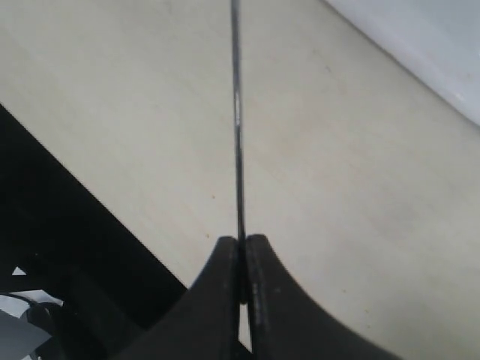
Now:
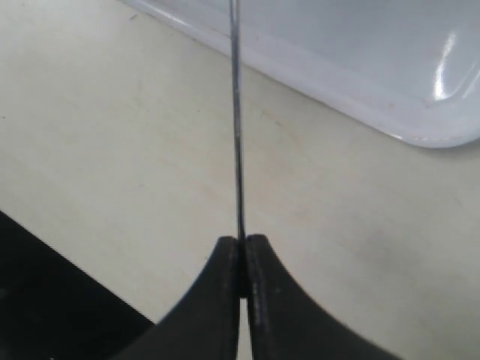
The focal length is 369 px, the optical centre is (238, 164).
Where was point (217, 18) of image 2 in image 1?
out of view
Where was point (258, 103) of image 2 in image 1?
[310, 39]
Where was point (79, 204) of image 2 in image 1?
[88, 112]
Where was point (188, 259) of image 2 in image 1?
[196, 192]
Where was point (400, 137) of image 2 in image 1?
[467, 113]
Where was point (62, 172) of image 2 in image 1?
[73, 72]
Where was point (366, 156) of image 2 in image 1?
[418, 125]
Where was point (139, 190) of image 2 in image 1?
[155, 111]
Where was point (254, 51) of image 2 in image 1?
out of view
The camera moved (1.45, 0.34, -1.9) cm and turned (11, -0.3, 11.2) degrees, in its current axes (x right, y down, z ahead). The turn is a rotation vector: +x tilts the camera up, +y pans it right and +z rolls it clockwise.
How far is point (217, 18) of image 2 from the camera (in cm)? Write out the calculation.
Match in image 1: out of view, so can't triangulate
Depth: about 19.4 cm
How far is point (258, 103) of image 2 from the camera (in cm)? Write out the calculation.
Match in image 1: (310, 39)
Lens distortion: small
With the camera's turn undone = (310, 39) rotated by (-11, 0.3, -11.2) degrees = (291, 102)
Shift in x = 291 - 258 = 33 px
Pixels from centre = 291 - 238 = 53 px
Depth = (focal length * move right - pixels from centre * move ahead) / shift = (369 * 1.45 - 53 * (-1.9)) / 33 = (535.05 - (-100.7)) / 33 = 635.75 / 33 = 19.3 cm
